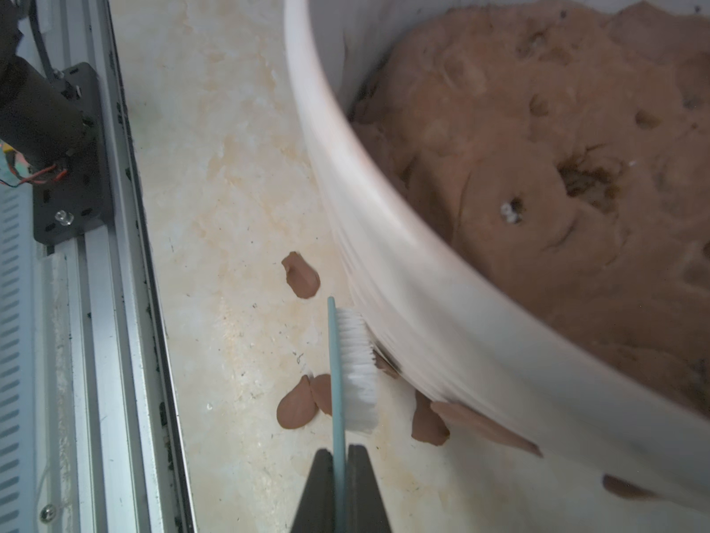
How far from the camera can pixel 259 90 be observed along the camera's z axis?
29.7 cm

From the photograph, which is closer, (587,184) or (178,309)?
(587,184)

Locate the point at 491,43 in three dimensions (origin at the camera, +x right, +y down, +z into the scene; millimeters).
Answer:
(51, -79, 122)

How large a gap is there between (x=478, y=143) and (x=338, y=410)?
9.6cm

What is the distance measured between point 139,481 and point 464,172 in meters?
0.27

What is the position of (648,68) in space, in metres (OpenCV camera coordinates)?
(0.103, -0.065, 0.116)

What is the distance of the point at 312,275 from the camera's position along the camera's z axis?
0.23m

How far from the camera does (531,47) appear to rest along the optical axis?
12.2 centimetres

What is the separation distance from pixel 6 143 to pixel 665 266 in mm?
431

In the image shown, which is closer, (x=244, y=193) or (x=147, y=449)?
(x=147, y=449)

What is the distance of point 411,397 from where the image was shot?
19.9cm

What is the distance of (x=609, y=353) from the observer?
86 millimetres

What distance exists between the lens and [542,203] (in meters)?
0.10

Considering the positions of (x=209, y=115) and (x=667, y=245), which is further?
(x=209, y=115)

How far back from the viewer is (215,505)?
7.25 inches

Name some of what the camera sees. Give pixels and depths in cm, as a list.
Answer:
- teal brush (352, 368): 10.5 cm

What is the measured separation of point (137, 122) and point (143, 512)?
1.070 feet

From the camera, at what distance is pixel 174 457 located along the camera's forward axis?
199 mm
